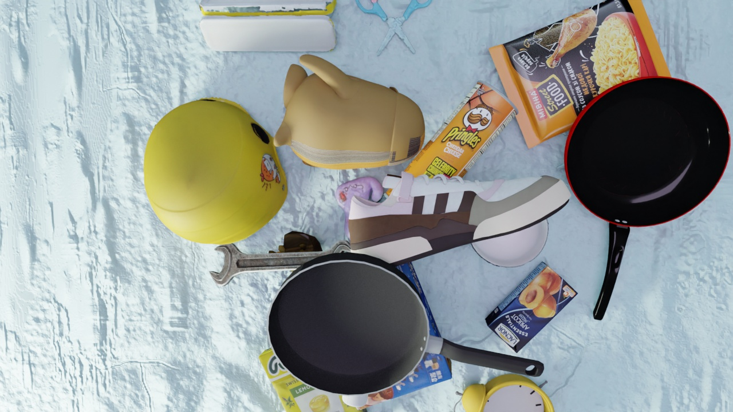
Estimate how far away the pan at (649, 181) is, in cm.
75.4
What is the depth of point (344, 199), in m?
0.795
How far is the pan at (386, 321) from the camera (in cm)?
67.7
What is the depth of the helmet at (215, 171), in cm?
78.6
